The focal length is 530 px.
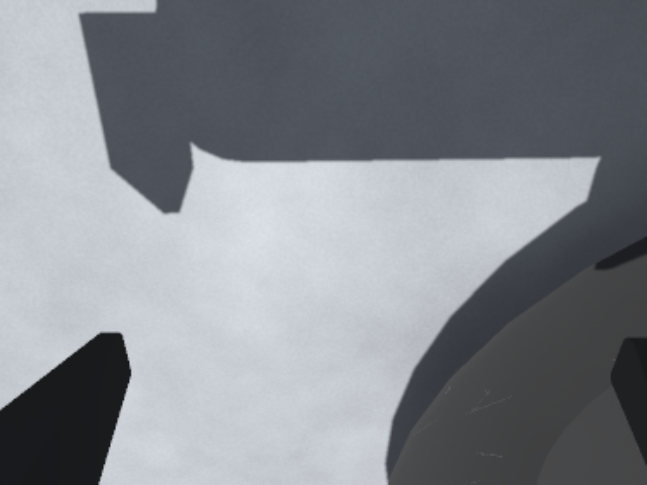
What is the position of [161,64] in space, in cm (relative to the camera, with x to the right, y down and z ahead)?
(-3.6, -3.9, 11.4)

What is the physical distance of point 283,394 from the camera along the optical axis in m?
0.174

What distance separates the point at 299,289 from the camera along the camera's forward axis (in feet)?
0.493

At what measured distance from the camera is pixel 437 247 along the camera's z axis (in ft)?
0.470

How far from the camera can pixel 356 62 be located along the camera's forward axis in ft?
0.375

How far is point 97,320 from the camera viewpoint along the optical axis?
0.509ft

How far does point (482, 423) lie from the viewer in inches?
6.45

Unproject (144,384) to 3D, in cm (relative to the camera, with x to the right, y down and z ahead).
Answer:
(-5.6, 4.3, 17.0)

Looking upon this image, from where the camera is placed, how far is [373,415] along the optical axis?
18.0 centimetres

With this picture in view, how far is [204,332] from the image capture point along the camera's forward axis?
0.159 m
